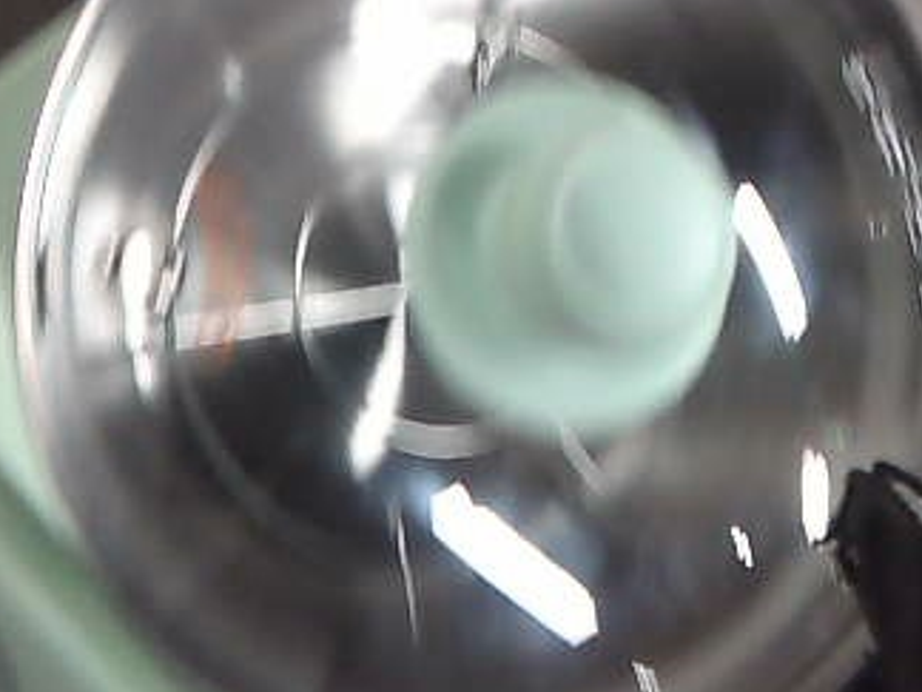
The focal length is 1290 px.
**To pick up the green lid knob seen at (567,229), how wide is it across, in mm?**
44

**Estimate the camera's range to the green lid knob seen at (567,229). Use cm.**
16.1

